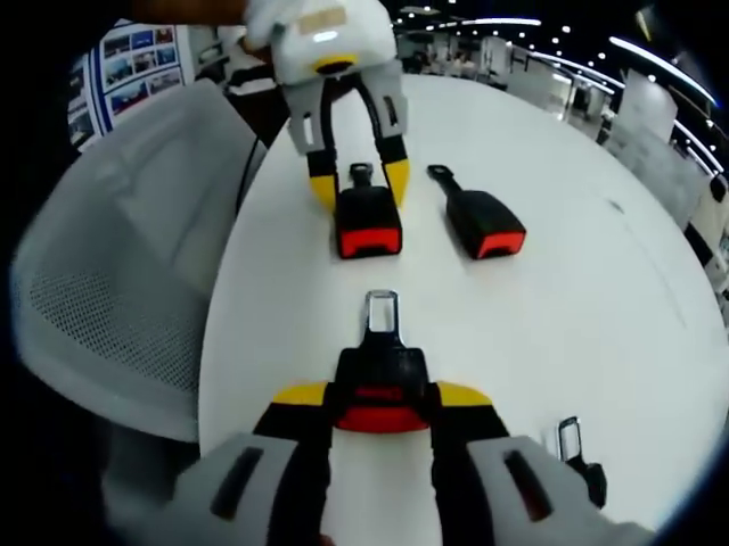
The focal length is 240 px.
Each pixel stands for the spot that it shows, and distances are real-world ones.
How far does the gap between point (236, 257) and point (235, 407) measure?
13.5 centimetres

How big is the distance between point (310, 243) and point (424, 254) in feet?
0.317

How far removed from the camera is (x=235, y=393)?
12.8 cm

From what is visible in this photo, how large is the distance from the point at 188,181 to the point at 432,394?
0.285 metres

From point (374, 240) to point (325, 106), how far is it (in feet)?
0.385

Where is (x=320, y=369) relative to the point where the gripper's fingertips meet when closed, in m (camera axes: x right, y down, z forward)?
(-0.036, -0.006, 0.014)

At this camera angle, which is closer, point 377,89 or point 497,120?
point 377,89

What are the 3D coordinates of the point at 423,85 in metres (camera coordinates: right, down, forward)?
(0.218, -0.826, 0.769)

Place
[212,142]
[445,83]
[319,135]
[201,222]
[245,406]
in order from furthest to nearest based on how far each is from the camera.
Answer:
[445,83], [212,142], [201,222], [319,135], [245,406]

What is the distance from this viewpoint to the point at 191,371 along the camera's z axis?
142 mm

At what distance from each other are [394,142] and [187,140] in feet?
0.769

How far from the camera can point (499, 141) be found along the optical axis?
1.171 ft

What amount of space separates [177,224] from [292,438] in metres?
0.213

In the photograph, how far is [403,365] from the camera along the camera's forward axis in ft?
0.391

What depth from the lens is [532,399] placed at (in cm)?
11.6

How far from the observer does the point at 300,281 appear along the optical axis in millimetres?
180

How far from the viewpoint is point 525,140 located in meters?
0.383

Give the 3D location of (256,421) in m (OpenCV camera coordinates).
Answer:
(-0.071, 0.088, 0.118)

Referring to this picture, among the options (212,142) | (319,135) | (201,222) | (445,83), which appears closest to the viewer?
(319,135)

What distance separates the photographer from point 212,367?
137 millimetres

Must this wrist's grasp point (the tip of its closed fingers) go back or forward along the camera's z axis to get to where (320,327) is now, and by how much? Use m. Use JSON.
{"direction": "forward", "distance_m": 0.031}

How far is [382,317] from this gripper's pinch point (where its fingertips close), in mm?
46

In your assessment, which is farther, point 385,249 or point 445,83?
point 445,83

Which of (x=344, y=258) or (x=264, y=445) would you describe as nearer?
(x=264, y=445)

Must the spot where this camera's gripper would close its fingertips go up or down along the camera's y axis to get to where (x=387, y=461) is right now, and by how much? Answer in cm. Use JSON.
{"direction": "down", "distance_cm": 3.9}

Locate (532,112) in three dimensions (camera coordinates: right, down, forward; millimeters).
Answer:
(670, -699, 655)

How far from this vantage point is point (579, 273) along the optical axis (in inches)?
6.79
